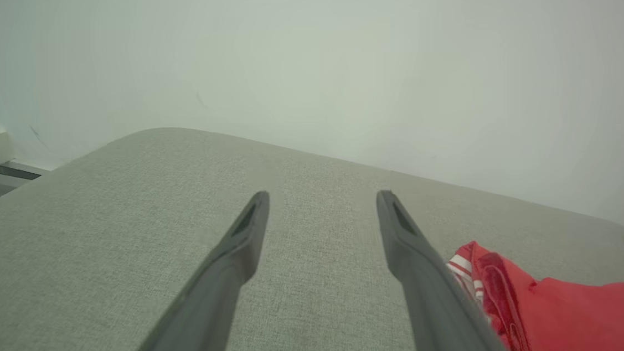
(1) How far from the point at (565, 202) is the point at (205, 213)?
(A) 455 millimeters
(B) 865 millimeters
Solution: B
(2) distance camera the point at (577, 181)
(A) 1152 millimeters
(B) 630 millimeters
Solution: B
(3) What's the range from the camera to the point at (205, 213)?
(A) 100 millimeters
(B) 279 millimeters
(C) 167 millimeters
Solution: B
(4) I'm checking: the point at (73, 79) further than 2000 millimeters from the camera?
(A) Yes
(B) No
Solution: B
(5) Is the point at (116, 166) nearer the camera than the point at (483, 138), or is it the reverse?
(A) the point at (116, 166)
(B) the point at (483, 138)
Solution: A
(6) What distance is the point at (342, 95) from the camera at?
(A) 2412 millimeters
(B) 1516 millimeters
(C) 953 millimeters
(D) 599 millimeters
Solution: D
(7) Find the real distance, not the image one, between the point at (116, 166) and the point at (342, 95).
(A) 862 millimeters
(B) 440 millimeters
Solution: B
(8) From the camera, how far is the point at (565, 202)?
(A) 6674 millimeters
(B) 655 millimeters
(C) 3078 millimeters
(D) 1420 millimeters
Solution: B
